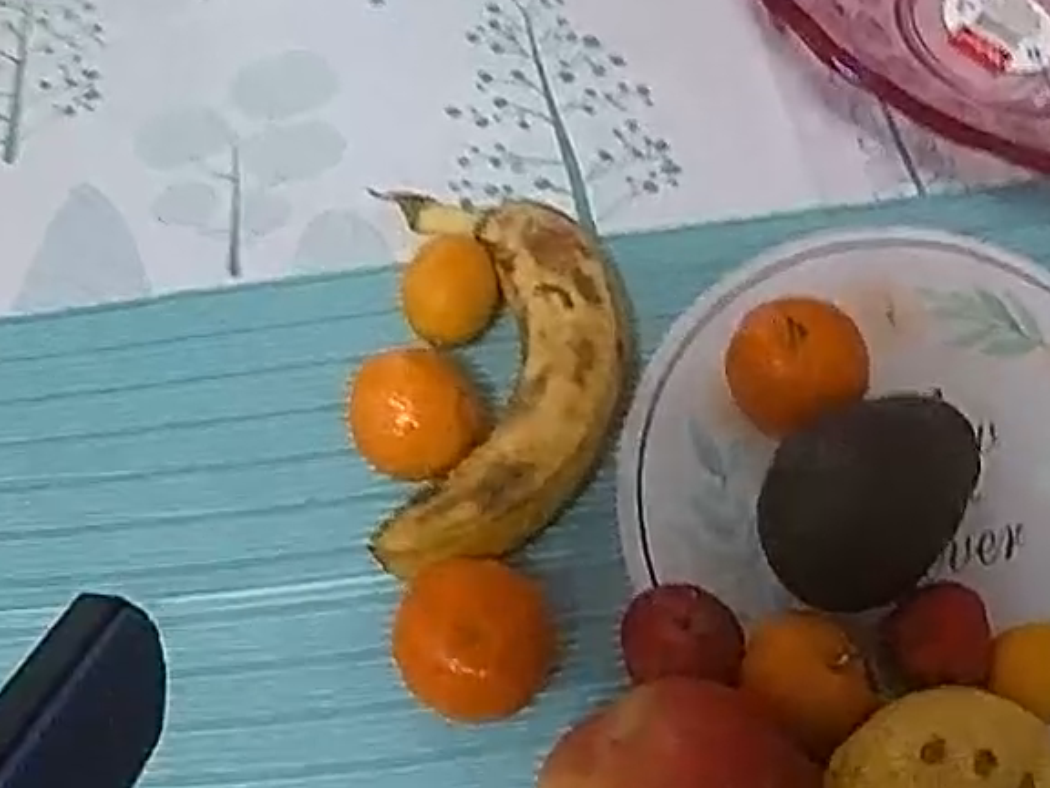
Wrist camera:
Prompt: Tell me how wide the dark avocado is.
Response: roughly 5.5 centimeters

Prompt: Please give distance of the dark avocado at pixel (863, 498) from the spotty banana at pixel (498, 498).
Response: About 10.3 centimeters.

